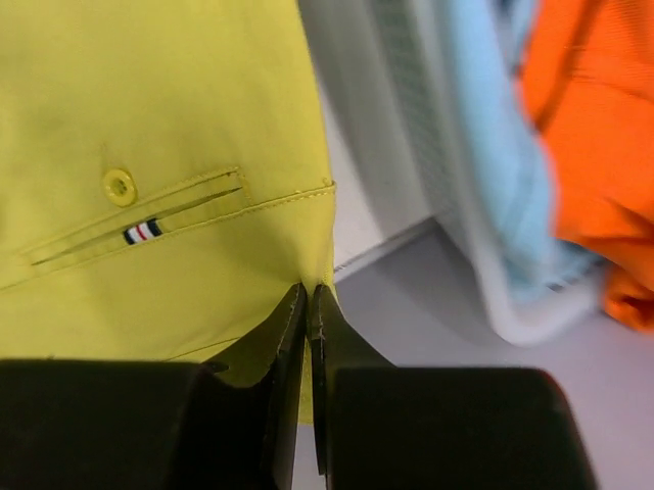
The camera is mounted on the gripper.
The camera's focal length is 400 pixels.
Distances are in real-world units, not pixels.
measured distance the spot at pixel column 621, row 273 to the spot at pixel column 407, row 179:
135 millimeters.
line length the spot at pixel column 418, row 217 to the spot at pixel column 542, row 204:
141 millimeters.
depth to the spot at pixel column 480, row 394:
33 millimeters.
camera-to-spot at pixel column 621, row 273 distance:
212 millimeters.
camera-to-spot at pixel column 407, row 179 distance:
274 millimeters.
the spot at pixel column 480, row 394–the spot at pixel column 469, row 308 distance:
247 millimeters.
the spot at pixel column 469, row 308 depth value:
265 millimeters.
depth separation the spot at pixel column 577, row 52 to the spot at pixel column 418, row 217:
123 millimeters.
